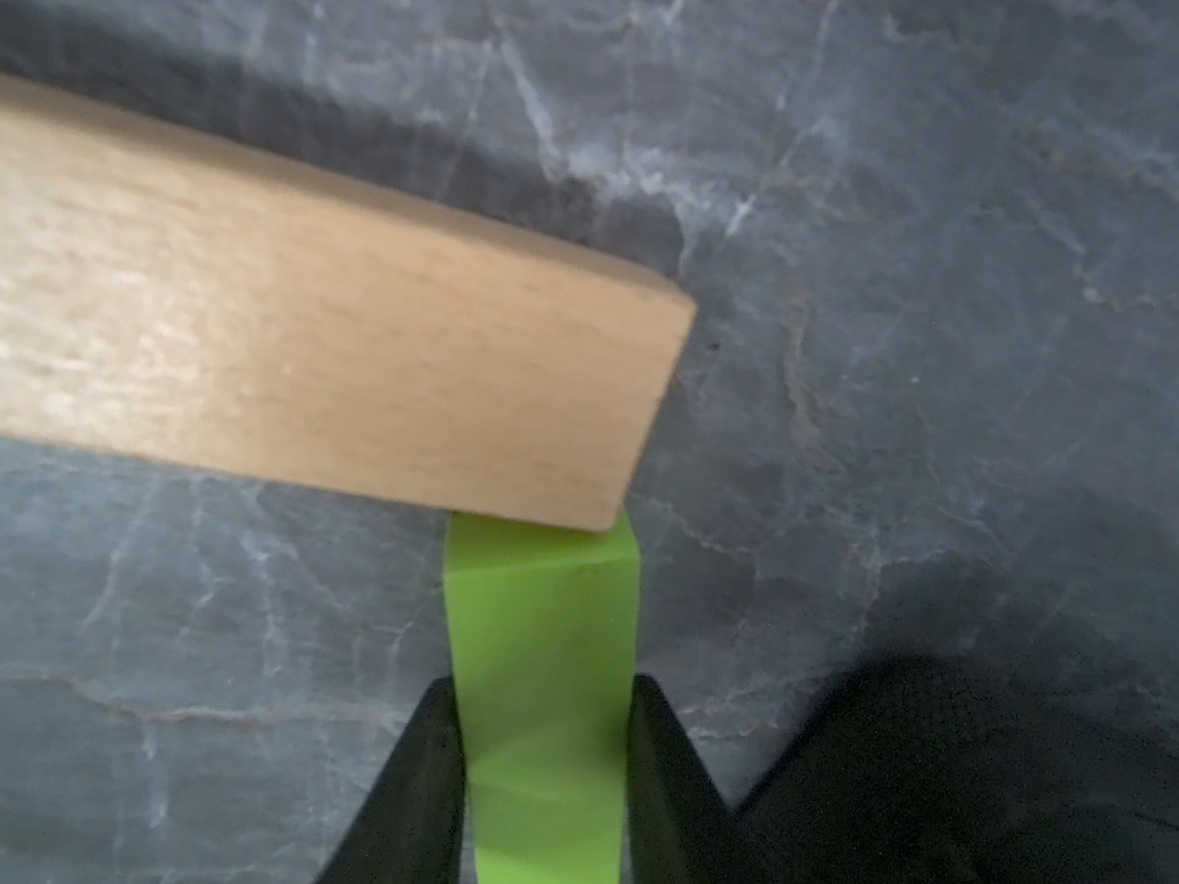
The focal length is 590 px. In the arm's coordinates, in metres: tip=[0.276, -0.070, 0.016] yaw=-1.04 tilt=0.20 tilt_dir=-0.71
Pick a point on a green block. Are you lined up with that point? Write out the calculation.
Green block: at (540, 587)
Spot straight below the gripper: (550, 727)
Offset right in the picture ≈ -0.002 m
Offset up in the picture ≈ 0.032 m
Picture right, in the arm's axes = (cos(yaw), sin(yaw)) = (cos(-1.04), sin(-1.04)) = (0.506, -0.862)
Picture up, in the arm's axes = (-sin(yaw), cos(yaw)) = (0.862, 0.506)
Move = offset right × picture right + offset up × picture up = -0.002 × (0.506, -0.862) + 0.032 × (0.862, 0.506) = (0.027, 0.018) m
Target = tip + move = (0.276, -0.070) + (0.027, 0.018) = (0.303, -0.052) m
Distance to move = √(0.027² + 0.018²) = 0.032 m
Lined up (within 0.02 m)? 0.032 ≥ 0.02, so no
